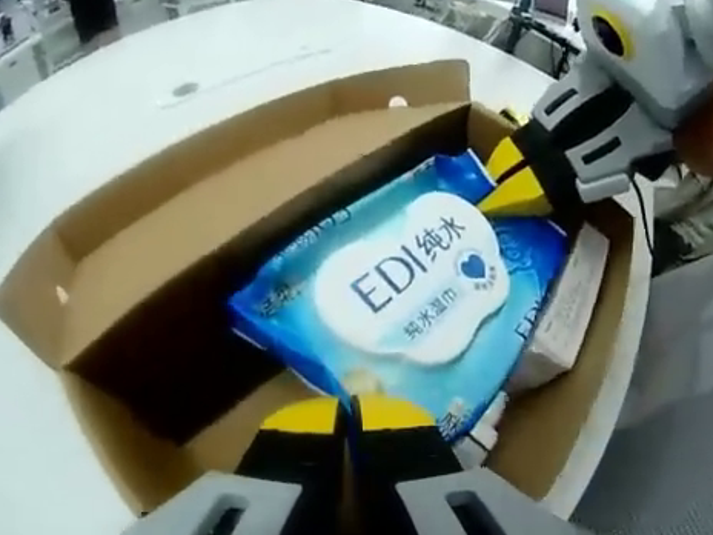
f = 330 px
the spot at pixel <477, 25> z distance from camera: 181.5 cm
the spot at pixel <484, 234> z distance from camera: 17.2 cm
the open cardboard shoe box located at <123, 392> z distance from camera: 10.9 cm
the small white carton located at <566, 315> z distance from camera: 14.6 cm
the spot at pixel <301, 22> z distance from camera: 56.2 cm
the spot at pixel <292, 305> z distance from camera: 13.3 cm
